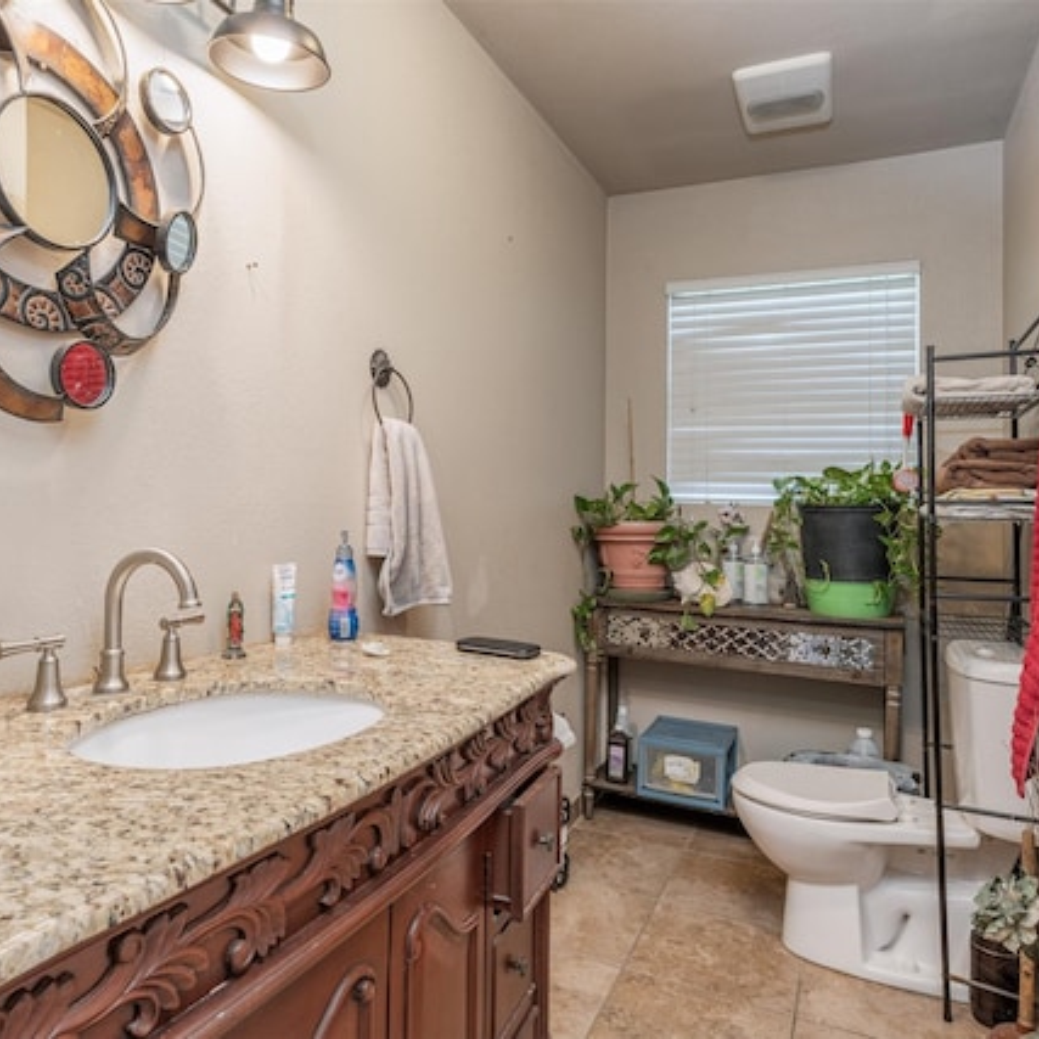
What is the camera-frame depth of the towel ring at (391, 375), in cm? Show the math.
Edge pixels: (376, 348), (380, 417)
Actual size across the line of sight ≈ 15.7 cm
Size in pixels = √((380 - 376)² + (417 - 348)²) = 69 px
Focal length ≈ 780 px
Distance = focal length · actual size / size in pixels = 780 · 15.7 / 69 = 177.5 cm
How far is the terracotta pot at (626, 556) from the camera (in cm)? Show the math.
Edge pixels: (602, 565), (664, 566)
Actual size across the line of sight ≈ 23.1 cm
Size in pixels = √((664 - 602)² + (566 - 565)²) = 62 px
Distance = focal length · actual size / size in pixels = 780 · 23.1 / 62 = 290.6 cm
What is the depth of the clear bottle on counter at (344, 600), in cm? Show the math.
Edge pixels: (343, 532), (343, 669)
Actual size across the line of sight ≈ 26.9 cm
Size in pixels = 669 - 532 = 137 px
Distance = focal length · actual size / size in pixels = 780 · 26.9 / 137 = 153.2 cm
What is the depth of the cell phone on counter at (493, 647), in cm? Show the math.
Edge pixels: (455, 642), (541, 652)
Actual size across the line of sight ≈ 15.4 cm
Size in pixels = √((541 - 455)² + (652 - 642)²) = 87 px
Distance = focal length · actual size / size in pixels = 780 · 15.4 / 87 = 138.1 cm
